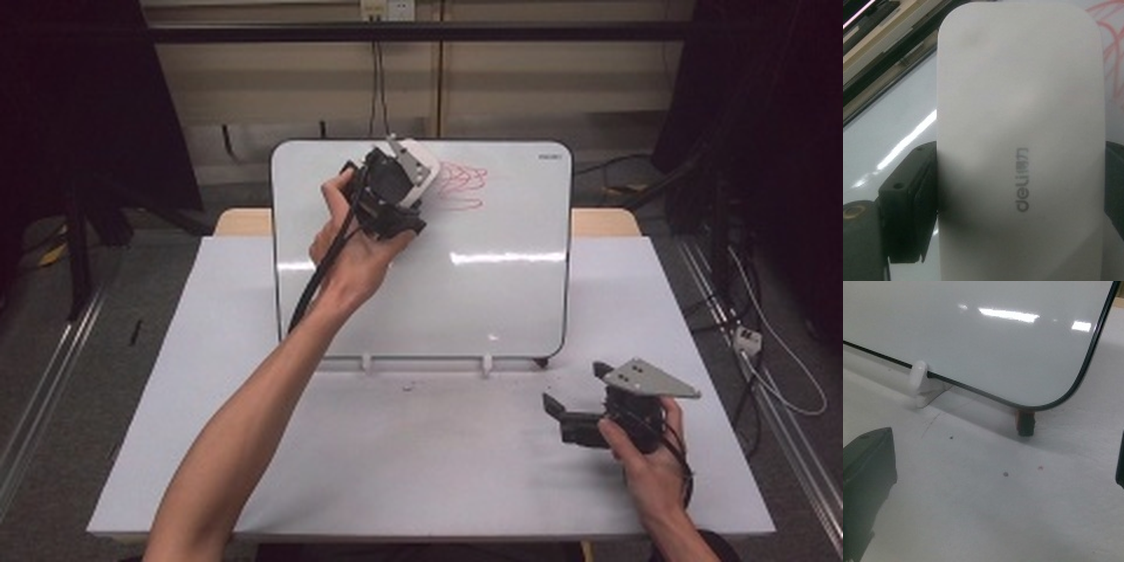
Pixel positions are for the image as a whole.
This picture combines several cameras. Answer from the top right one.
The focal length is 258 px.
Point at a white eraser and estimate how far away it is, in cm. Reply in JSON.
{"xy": [1022, 129], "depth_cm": 9.3}
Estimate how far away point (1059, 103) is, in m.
0.093
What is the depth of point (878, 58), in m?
1.125
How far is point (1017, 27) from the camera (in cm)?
9.5
